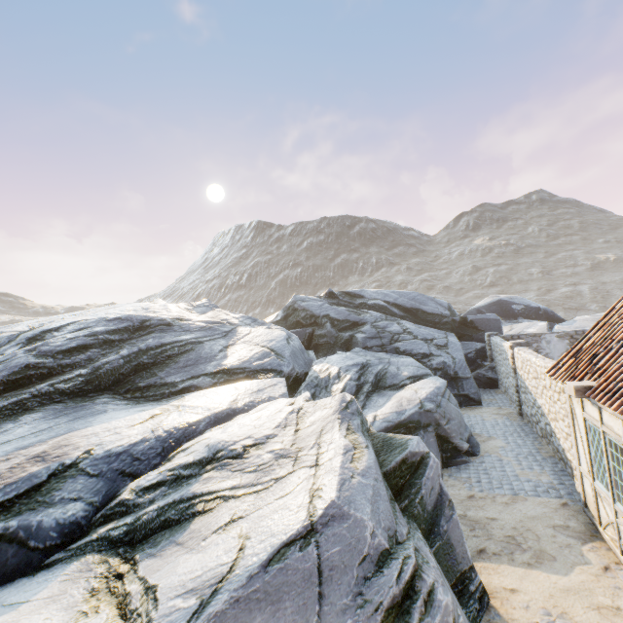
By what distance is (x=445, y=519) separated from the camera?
5.28 meters

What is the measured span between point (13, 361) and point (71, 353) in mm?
1438

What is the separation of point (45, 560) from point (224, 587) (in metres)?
3.81

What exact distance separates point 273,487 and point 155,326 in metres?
11.1

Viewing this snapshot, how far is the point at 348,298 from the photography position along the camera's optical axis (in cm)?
2297

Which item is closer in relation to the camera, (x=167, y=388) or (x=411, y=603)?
(x=411, y=603)

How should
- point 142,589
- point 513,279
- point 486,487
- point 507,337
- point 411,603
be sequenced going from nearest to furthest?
point 411,603 < point 142,589 < point 486,487 < point 507,337 < point 513,279

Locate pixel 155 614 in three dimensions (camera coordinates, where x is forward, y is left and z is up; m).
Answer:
(2.89, 1.45, -2.82)

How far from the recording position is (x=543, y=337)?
59.6ft

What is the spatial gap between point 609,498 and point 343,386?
764cm

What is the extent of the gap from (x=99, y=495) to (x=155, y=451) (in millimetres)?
1162

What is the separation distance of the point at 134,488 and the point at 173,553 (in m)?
1.92

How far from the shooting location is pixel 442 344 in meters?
17.8

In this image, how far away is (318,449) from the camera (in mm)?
4660

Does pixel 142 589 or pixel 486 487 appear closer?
pixel 142 589

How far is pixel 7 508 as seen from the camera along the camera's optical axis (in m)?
4.82

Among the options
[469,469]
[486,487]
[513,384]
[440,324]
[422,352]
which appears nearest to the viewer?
[486,487]

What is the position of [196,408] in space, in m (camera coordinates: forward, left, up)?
(8.17, 3.03, -2.54)

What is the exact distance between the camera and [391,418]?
386 inches

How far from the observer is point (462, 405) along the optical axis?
51.3 feet

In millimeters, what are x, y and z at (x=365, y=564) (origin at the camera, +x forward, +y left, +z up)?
(3094, -537, -2509)

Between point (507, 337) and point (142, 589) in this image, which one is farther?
point (507, 337)

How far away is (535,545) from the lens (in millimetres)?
6301
